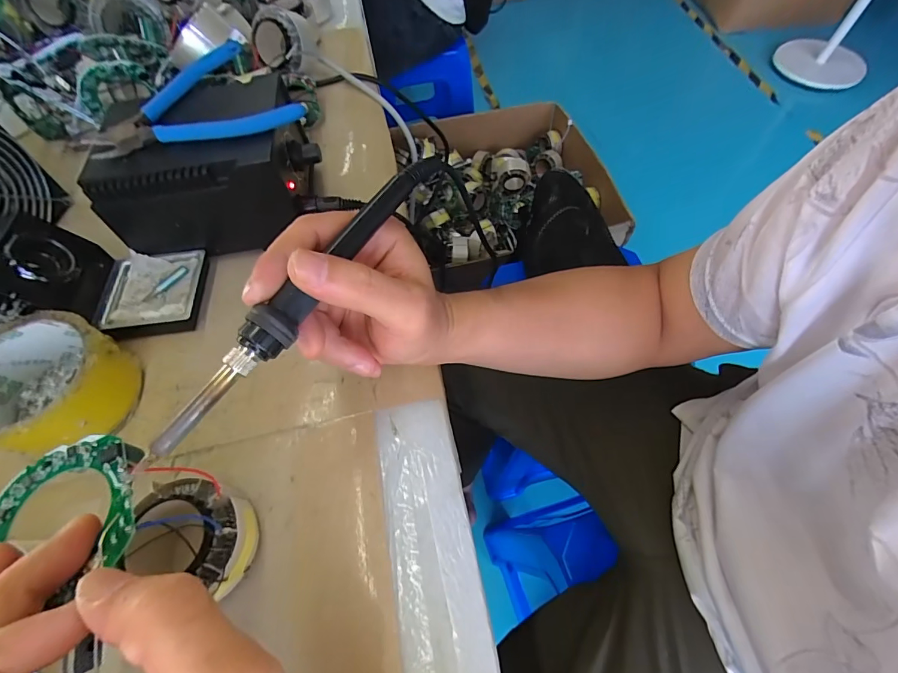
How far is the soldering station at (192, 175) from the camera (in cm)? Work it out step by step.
Edges: (98, 217), (287, 91)
True span across the view ≈ 18.6 cm
Span in the image = √((287 − 98)² + (217 − 91)²) = 227 px
Focal length ≈ 410 px
Depth = focal length × true span / span in the image = 410 × 18.6 / 227 = 33.6 cm
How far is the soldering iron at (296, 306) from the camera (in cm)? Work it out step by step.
Edges: (443, 159), (140, 464)
True span across the view ≈ 20.3 cm
Span in the image = √((443 − 140)² + (464 − 159)²) = 430 px
Depth = focal length × true span / span in the image = 410 × 20.3 / 430 = 19.4 cm
